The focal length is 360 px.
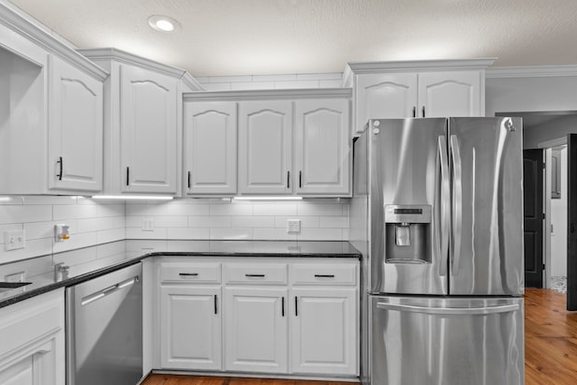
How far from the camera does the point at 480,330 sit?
2.14m

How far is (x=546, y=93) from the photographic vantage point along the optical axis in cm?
323

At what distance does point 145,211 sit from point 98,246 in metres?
0.61

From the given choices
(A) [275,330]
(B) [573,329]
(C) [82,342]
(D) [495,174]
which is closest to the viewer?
(C) [82,342]

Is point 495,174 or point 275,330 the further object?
point 275,330

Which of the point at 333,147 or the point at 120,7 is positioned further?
the point at 333,147

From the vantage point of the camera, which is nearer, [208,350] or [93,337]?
[93,337]

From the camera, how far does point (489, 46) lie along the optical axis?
2776 mm

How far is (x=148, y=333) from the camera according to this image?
8.20 feet

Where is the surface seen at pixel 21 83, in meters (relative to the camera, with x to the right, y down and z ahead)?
(-1.44, -0.58, 1.89)

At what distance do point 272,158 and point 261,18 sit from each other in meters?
1.01

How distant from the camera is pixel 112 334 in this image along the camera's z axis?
2.05m

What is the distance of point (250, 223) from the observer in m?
3.23

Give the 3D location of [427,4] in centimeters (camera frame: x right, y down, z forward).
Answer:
(85, -115, 220)

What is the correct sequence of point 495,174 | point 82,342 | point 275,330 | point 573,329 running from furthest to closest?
point 573,329, point 275,330, point 495,174, point 82,342

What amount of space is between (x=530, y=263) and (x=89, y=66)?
587 cm

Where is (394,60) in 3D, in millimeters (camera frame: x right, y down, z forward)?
(882, -1096, 2972)

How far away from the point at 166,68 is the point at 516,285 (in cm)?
280

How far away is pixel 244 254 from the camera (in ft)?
8.18

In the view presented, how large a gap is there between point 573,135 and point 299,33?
3.55 meters

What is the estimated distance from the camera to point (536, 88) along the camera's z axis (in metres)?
3.24

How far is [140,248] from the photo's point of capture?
271 cm

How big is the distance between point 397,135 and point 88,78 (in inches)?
78.2
